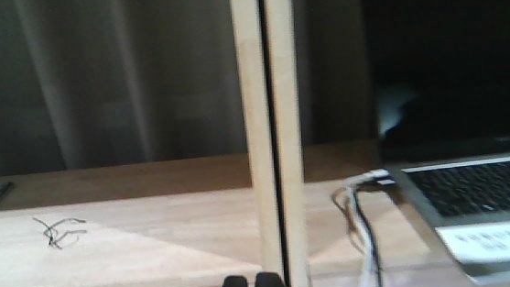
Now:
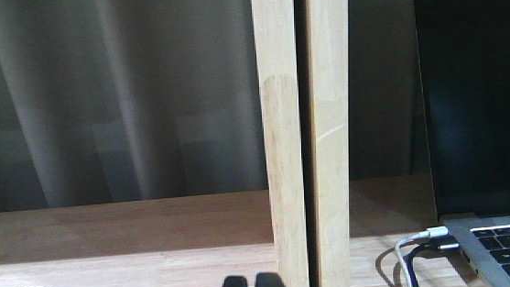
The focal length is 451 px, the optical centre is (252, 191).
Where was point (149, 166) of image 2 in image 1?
[152, 137]
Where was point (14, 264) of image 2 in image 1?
[48, 207]
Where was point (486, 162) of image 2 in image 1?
[418, 122]
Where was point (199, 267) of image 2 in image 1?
[197, 203]
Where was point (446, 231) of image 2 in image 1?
[385, 172]
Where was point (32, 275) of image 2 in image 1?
[65, 213]
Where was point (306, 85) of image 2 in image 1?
[268, 49]
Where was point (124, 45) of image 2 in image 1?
[131, 34]
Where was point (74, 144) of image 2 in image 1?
[88, 118]
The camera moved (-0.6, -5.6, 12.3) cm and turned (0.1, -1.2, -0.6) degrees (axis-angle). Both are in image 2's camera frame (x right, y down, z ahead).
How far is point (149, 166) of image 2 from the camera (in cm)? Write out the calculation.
In image 1: (152, 137)
Lens distortion: small
Without the rotation = (152, 137) rotated by (-0.1, 1.2, 0.6) degrees = (162, 137)
Parallax in y = 137 - 166 = -29 px
Pixels from centre = 137 - 191 = -54 px
Depth = (focal length * move down - pixels from centre * move ahead) / parallax = (451 * (-5.6) - (-54) * 12.3) / (-29) = (-2525.6 - (-664.2)) / (-29) = -1861.4 / (-29) = 64.2 cm
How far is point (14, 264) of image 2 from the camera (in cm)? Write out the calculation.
In image 1: (48, 207)
Lens distortion: small
Without the rotation = (48, 207) rotated by (-0.1, 1.2, 0.6) degrees = (59, 206)
Parallax in y = 206 - 264 = -58 px
Pixels from centre = 206 - 191 = 15 px
Depth = (focal length * move down - pixels from centre * move ahead) / parallax = (451 * (-5.6) - 15 * 12.3) / (-58) = (-2525.6 - 184.5) / (-58) = -2710.1 / (-58) = 46.7 cm
